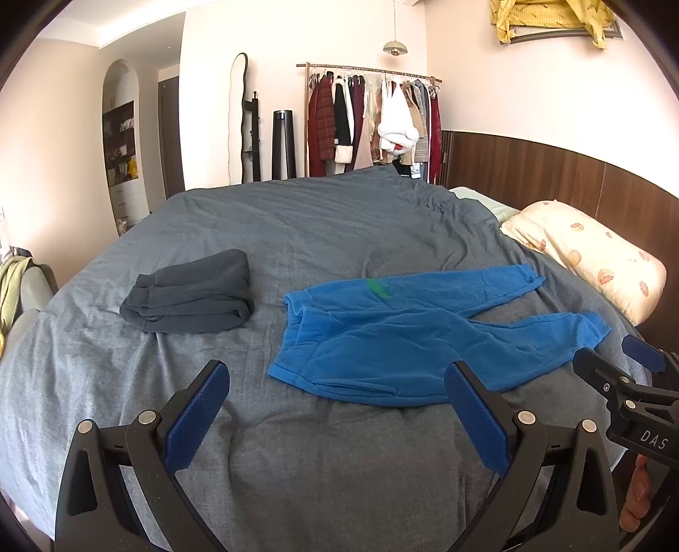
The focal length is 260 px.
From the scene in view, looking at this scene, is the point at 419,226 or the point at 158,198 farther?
the point at 158,198

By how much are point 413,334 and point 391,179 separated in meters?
1.132

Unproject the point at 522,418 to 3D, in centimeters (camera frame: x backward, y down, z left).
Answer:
(-6.2, 4.2, -6.0)

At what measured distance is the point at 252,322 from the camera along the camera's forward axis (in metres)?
0.423

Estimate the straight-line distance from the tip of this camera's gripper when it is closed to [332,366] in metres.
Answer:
0.203

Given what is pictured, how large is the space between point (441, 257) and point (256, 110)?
160.6 centimetres

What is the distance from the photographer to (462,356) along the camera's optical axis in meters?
0.334

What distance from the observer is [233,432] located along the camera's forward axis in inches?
9.65

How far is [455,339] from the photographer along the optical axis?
355 millimetres

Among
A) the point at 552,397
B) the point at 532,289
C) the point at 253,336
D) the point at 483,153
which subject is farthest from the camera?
the point at 483,153

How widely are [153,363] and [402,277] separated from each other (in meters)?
0.498

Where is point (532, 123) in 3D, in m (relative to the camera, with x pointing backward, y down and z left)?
(-0.801, -0.790, -0.924)

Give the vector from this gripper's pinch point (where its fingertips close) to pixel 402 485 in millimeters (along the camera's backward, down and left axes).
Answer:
(-62, 152, -60)

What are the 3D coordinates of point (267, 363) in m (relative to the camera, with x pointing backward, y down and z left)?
(-0.345, 0.103, 0.098)

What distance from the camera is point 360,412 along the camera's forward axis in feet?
0.922

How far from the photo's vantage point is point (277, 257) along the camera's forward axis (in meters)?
0.632

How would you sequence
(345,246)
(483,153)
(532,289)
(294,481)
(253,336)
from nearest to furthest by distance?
(294,481) < (253,336) < (532,289) < (345,246) < (483,153)

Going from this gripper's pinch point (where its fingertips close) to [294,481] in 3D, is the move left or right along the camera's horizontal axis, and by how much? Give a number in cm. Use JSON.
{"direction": "left", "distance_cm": 4.2}

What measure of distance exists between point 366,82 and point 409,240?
3.799 feet

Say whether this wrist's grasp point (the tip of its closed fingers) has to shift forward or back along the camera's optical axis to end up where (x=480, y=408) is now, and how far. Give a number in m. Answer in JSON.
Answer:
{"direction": "back", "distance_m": 0.056}

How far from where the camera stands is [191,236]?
0.755m

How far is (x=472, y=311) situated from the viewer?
44.6 cm

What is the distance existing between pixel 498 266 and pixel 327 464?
2.066 feet

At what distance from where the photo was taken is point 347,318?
398 mm

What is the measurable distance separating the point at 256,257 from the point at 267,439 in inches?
18.79
